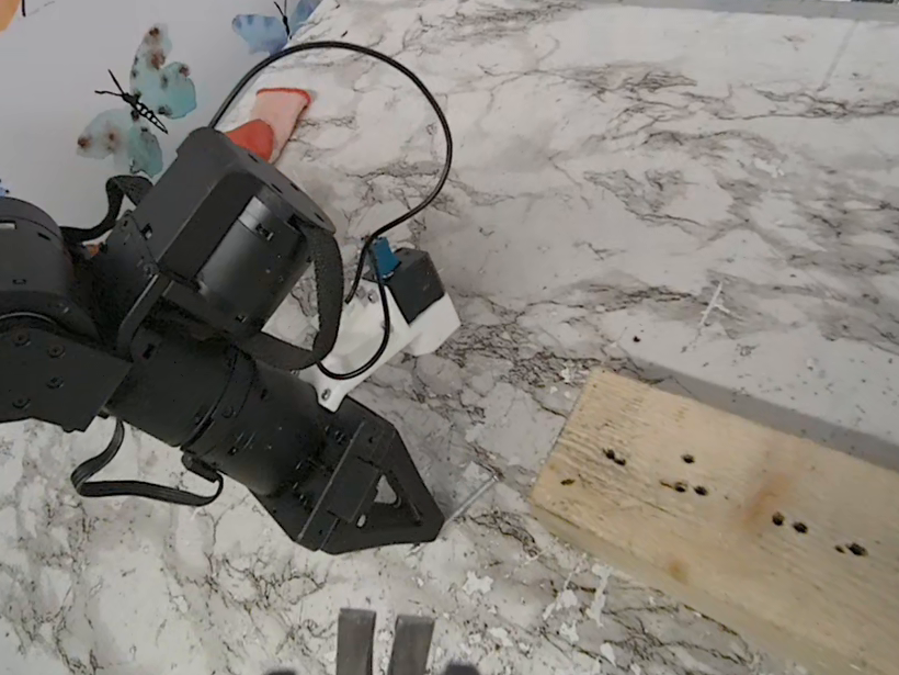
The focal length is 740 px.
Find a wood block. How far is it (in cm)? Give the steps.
Pixel: (807, 542)
Edges: (779, 657), (855, 458)
Apparent size = sqrt((855 - 779)^2 + (657 - 458)^2) = 213 px
Real size: about 8.5 cm
Distance = focal length * real size / apparent size = 740 * 8.5 / 213 = 29.5 cm
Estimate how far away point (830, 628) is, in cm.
29.2
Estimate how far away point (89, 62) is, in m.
0.719
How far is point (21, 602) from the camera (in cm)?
53.4
